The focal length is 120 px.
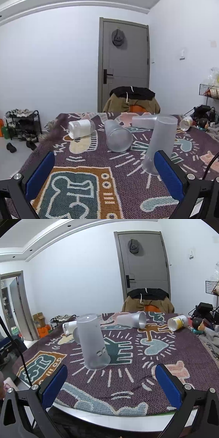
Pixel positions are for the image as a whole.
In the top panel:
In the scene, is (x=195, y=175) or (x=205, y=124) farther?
(x=205, y=124)

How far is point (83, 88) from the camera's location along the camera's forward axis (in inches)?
72.75

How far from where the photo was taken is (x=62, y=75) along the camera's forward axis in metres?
1.729

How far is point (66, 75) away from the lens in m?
1.743

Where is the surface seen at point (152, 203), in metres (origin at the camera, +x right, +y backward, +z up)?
(0.094, -0.181, -0.196)

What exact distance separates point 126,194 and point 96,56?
6.146 ft

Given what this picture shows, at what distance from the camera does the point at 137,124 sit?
58.7 cm

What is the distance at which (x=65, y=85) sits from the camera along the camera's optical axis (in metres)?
1.777

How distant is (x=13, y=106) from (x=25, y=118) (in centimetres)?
46.1

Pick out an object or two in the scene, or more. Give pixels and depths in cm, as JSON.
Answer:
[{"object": "frosted cup", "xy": [159, 144], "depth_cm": 26.1}, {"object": "patterned cloth", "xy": [83, 175], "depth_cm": 26.4}]

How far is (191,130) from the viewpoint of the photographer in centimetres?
54.9

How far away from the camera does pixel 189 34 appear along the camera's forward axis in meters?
0.884

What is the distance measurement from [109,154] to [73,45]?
181.4 centimetres

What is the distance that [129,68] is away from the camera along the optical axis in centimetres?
190.2

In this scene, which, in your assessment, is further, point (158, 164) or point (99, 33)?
point (99, 33)

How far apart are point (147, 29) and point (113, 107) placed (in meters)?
1.687

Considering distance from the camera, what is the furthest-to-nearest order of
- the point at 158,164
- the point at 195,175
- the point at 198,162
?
the point at 198,162 > the point at 195,175 > the point at 158,164

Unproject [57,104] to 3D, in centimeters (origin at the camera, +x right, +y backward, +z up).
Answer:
(-86.0, -183.0, 8.7)
